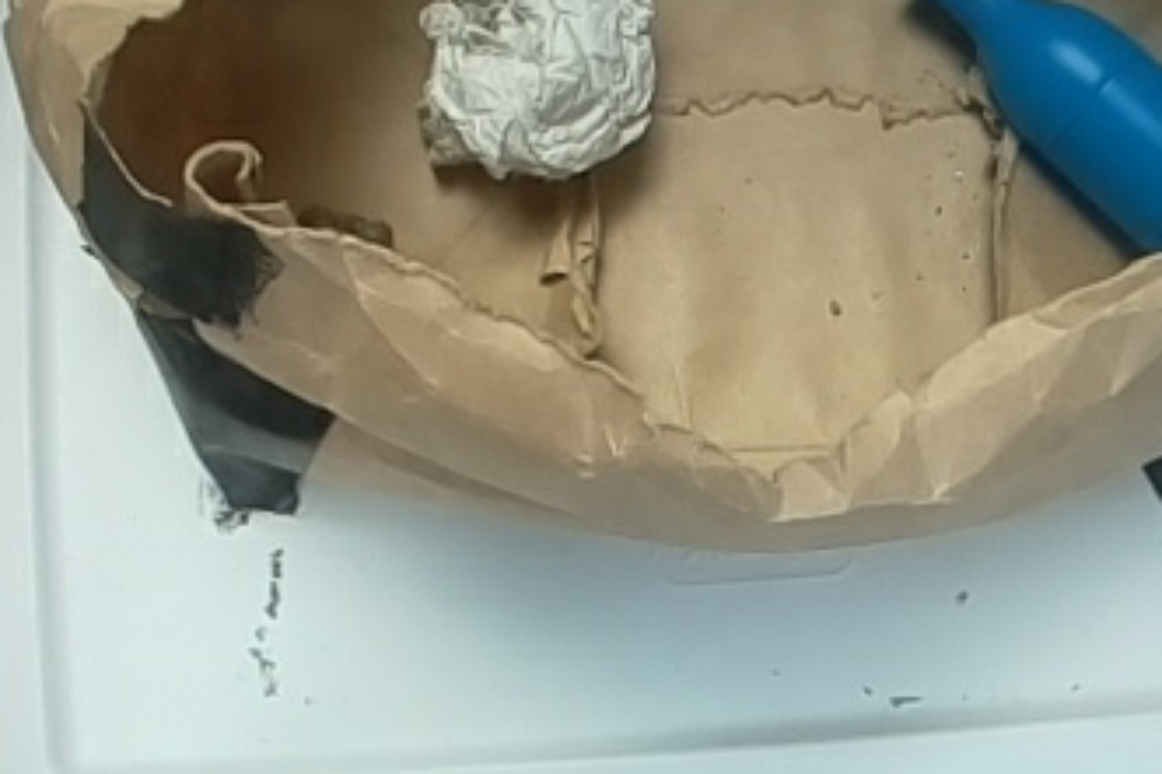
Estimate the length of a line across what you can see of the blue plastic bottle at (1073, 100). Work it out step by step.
Actual span: about 3.1 cm
Opposite edges: (1032, 147), (1128, 40)
Span in pixels = sqrt((1128 - 1032)^2 + (147 - 40)^2) = 144 px
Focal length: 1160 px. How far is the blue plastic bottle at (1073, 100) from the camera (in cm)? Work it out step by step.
Depth = focal length * actual span / span in pixels = 1160 * 3.1 / 144 = 25.0 cm
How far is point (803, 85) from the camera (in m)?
0.289
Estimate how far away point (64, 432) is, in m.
0.284
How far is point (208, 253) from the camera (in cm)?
16.1
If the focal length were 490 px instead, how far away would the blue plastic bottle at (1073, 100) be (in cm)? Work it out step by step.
Depth = focal length * actual span / span in pixels = 490 * 3.1 / 144 = 10.5 cm
